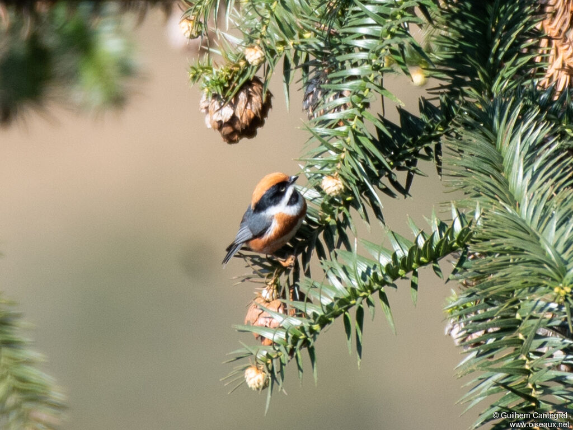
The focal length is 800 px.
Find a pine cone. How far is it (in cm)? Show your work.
Location: (238, 112)
Opposite edges: (207, 125), (271, 96)
Size in pixels = √((271 − 207)² + (125 − 96)²) = 70 px
Physical size ≈ 4.1 cm
Depth = focal length × physical size ÷ size in pixels = 800 × 4.1 ÷ 70 = 46.9 cm
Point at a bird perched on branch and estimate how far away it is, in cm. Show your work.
Location: (269, 216)
Opposite edges: (225, 263), (296, 176)
Size in pixels = √((296 − 225)² + (263 − 176)²) = 112 px
Physical size ≈ 8.5 cm
Depth = focal length × physical size ÷ size in pixels = 800 × 8.5 ÷ 112 = 60.7 cm
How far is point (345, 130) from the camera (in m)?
0.421
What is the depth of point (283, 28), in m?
0.435
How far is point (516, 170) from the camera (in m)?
0.391
